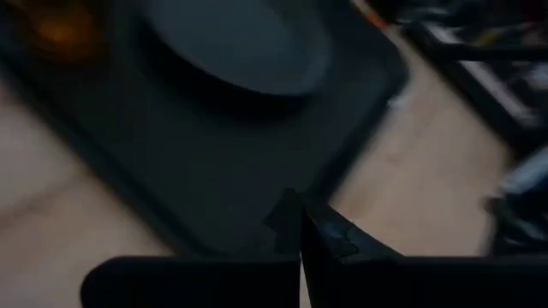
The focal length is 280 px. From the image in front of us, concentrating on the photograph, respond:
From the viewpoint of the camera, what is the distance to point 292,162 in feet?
0.945

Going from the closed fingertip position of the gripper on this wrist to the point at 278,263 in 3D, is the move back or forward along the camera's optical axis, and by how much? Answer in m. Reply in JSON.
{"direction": "back", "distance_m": 0.074}

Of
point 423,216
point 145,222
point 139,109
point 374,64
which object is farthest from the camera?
point 374,64

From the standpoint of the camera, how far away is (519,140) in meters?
0.497

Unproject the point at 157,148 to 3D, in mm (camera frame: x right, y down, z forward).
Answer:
(-101, -7, 234)

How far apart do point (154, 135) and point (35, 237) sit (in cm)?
10.6

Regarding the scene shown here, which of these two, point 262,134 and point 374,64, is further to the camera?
point 374,64

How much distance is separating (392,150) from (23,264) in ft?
1.254

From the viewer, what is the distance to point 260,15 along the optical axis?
14.13 inches

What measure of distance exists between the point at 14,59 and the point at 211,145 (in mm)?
164

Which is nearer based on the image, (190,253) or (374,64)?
(190,253)

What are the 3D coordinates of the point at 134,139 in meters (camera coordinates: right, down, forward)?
(-0.117, -0.015, 0.229)

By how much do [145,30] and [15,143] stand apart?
155mm

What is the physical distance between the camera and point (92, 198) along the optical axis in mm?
200

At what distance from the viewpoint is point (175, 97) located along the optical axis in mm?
262

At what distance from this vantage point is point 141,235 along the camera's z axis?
20.3 centimetres

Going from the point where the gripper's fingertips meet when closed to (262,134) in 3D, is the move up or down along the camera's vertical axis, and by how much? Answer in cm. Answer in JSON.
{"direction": "up", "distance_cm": 4.2}

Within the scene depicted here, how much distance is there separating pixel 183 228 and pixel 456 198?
0.373 metres

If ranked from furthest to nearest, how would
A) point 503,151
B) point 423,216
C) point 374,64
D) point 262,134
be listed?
point 503,151, point 374,64, point 423,216, point 262,134

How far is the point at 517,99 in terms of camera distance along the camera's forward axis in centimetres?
59.6

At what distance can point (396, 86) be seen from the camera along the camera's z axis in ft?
1.408

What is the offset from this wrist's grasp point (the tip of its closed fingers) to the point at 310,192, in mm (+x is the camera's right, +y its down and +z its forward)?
(24, 17, 168)

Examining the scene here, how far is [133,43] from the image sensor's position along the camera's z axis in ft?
0.876

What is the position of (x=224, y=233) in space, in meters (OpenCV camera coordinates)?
(-0.042, 0.063, 0.227)

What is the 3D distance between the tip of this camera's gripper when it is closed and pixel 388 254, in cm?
5.3

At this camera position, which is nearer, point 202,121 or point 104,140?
point 104,140

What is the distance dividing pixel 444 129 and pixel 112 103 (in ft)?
1.550
